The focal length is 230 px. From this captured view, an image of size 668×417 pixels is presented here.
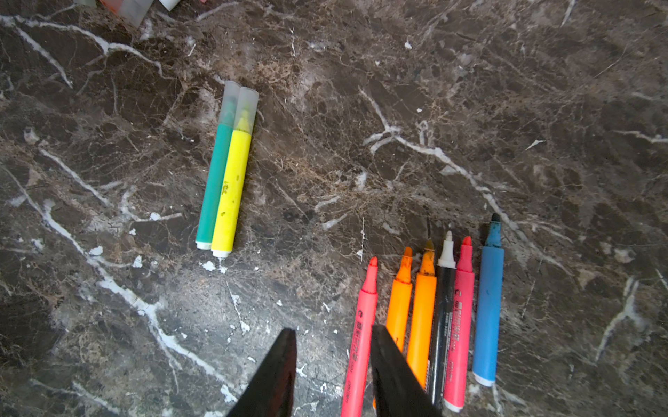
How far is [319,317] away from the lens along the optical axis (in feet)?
0.643

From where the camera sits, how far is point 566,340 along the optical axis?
190 millimetres

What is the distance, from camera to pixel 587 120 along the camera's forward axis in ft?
0.662

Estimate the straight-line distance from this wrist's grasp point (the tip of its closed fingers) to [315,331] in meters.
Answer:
0.111

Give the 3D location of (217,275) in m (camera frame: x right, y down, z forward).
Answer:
(-0.099, 0.055, 0.201)

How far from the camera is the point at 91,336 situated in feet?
0.658

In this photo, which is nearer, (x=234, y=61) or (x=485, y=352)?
(x=485, y=352)

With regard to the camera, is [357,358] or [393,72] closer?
[357,358]

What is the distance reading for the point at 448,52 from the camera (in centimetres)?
20.9

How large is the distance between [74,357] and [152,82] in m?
0.234

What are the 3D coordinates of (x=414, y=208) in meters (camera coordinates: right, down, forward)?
(0.070, 0.001, 0.200)

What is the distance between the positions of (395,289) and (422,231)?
5.1 centimetres

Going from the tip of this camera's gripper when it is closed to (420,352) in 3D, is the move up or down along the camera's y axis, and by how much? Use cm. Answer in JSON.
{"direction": "down", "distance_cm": 5.3}

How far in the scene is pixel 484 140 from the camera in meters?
0.203

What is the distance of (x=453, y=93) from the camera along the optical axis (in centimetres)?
20.6

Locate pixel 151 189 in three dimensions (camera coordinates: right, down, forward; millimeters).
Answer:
(-161, -14, 208)

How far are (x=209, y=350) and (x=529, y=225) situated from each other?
287 millimetres

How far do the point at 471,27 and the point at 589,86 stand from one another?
11.3 centimetres

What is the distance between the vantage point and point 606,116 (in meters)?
0.202

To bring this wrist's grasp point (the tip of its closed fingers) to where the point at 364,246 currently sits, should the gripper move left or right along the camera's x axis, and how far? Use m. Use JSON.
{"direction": "right", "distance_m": 0.026}

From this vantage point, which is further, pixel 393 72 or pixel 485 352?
pixel 393 72

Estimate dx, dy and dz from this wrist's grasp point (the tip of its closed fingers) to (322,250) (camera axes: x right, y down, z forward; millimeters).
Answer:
(-9, -16, 105)

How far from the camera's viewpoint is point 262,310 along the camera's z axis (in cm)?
19.8

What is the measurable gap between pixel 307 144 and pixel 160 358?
0.692 feet

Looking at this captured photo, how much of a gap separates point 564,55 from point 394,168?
0.586 ft
